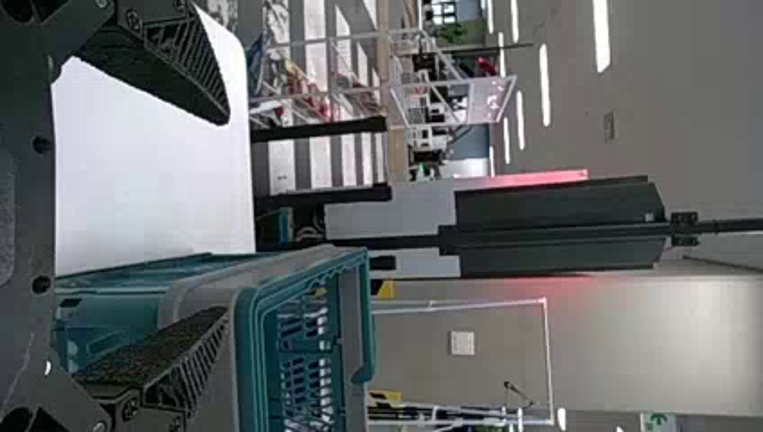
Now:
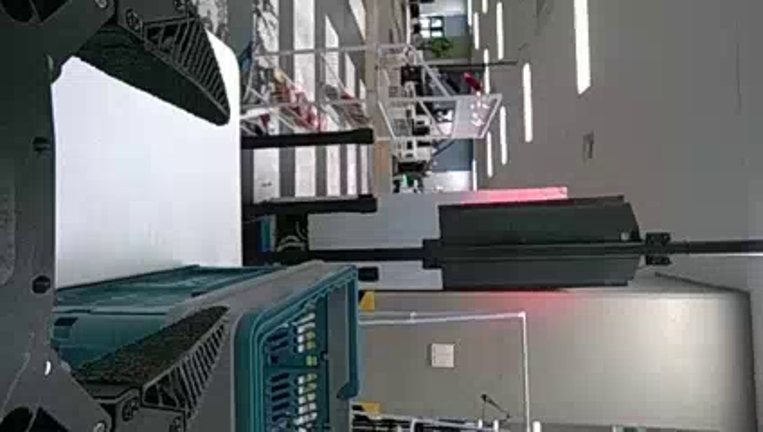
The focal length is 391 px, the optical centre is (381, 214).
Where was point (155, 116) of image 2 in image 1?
[161, 104]
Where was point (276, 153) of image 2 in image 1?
[291, 146]
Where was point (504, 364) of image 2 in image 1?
[526, 351]
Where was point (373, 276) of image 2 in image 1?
[390, 265]
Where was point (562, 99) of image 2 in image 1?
[581, 79]
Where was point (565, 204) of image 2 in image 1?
[586, 185]
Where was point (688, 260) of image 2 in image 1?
[717, 240]
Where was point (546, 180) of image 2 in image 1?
[565, 164]
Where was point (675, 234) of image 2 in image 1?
[703, 214]
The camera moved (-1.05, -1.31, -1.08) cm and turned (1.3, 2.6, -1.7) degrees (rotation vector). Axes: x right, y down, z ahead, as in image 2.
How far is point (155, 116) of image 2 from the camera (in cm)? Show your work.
Match in image 1: (161, 104)
Lens distortion: small
Corrected for the turn = (161, 104) rotated by (-1.3, -2.6, 1.7) degrees = (142, 104)
Parallax in x = 142 - 155 = -13 px
Pixels from centre = 142 - 381 = -239 px
Depth = (focal length × move right - pixels from centre × move ahead) / parallax = (391 × (-1.05) - (-239) × (-1.08)) / (-13) = (-410.55 - 258.12) / (-13) = -668.67 / (-13) = 51.4 cm
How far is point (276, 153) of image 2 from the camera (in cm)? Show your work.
Match in image 1: (291, 146)
Lens distortion: small
Corrected for the turn = (291, 146) rotated by (-1.3, -2.6, 1.7) degrees = (274, 151)
Parallax in x = 274 - 276 = -2 px, too small to triangulate
Depth by eye ≈ 276.6 cm
